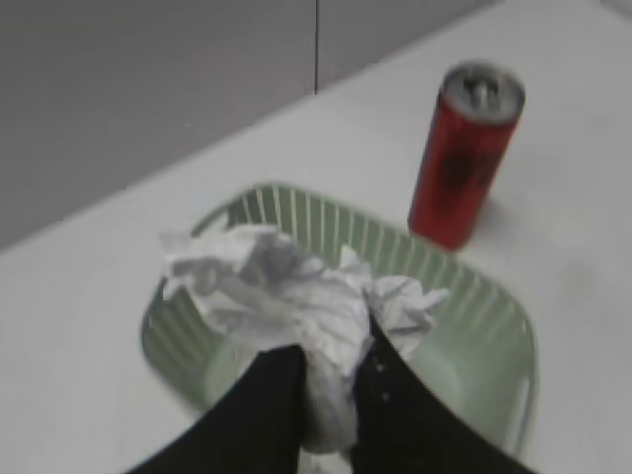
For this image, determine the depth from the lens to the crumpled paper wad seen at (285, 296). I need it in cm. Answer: Approx. 10.2 cm.
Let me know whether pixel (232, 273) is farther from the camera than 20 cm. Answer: No.
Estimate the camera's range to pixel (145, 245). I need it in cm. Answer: Approx. 41.4 cm.
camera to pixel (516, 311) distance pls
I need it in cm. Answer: Approx. 29.7 cm.
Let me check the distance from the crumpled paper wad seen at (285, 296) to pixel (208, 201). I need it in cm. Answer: Approx. 35.5 cm.
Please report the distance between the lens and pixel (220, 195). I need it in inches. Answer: Approx. 17.7 in.
